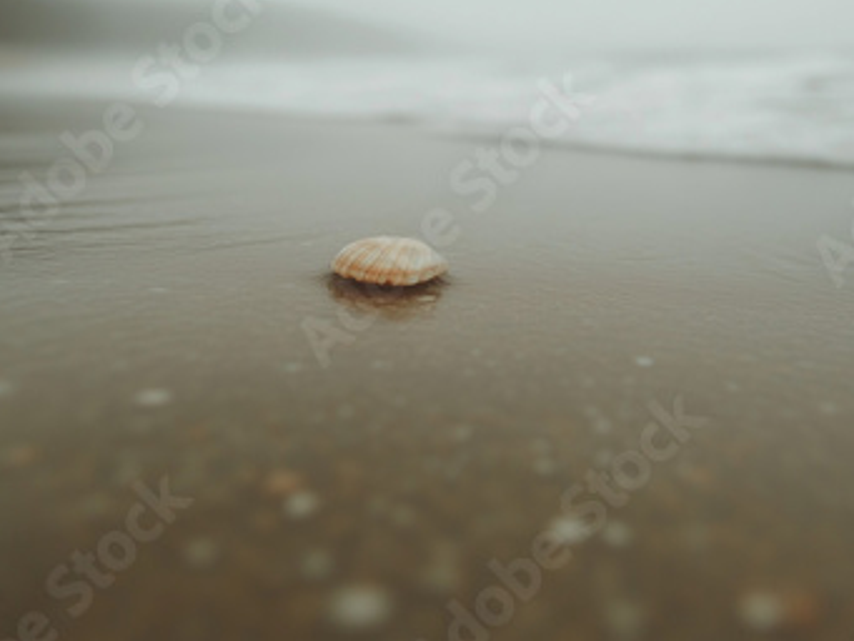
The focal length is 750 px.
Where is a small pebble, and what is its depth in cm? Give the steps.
Location: (777, 609)
Edges: (737, 609), (820, 612)
Span in the image = √((820 − 737)² + (612 − 609)²) = 83 px
Real span ≈ 1.7 cm
Depth = focal length × real span ÷ span in the image = 750 × 1.7 ÷ 83 = 15.4 cm
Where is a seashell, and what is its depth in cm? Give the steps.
Location: (389, 261)
Edges: (334, 259), (444, 264)
Span in the image = √((444 − 334)² + (264 − 259)²) = 110 px
Real span ≈ 4.3 cm
Depth = focal length × real span ÷ span in the image = 750 × 4.3 ÷ 110 = 29.3 cm
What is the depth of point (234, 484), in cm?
17.2
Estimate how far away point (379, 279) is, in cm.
28.7
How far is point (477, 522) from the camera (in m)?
0.17
